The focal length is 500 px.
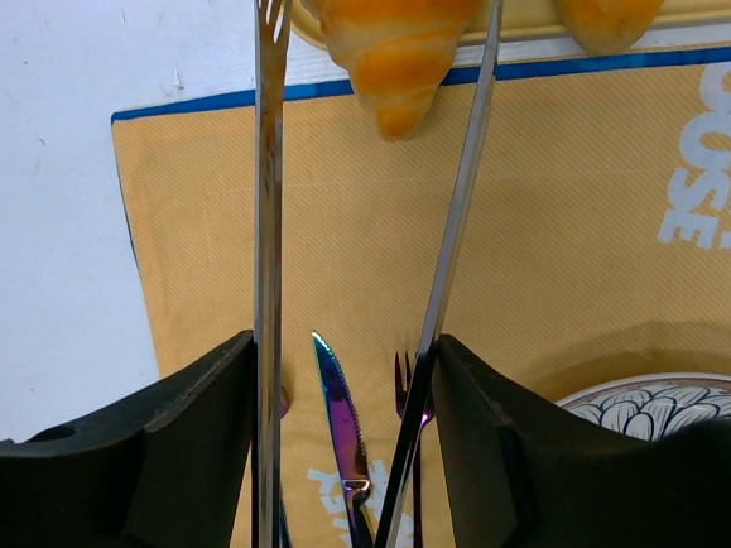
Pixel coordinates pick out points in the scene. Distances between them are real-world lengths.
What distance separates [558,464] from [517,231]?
0.211 meters

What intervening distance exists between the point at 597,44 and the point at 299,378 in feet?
0.755

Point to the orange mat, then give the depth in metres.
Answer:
(573, 227), 0.248 metres

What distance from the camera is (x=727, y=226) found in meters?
0.235

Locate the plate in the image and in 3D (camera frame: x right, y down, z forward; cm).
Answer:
(674, 405), at (16.3, 7.0, 25.5)

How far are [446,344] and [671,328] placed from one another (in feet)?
0.603

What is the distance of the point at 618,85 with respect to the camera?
0.226 meters

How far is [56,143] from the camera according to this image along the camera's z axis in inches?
11.27

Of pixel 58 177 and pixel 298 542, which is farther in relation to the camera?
pixel 298 542

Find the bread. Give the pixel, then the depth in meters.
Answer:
(395, 39), 0.194 meters

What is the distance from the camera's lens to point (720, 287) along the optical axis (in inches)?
9.58

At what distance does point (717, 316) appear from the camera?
0.248 m

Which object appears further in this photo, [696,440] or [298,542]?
[298,542]

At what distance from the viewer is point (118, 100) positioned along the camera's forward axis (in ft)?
0.892

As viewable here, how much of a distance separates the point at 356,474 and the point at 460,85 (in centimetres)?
23.8

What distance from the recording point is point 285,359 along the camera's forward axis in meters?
0.299

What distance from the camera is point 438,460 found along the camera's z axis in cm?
30.2

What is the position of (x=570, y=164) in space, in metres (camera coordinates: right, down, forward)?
(0.099, -0.053, 0.239)

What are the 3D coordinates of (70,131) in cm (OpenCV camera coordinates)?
(-17.0, -8.1, 28.2)

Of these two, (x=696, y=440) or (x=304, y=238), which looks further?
(x=304, y=238)
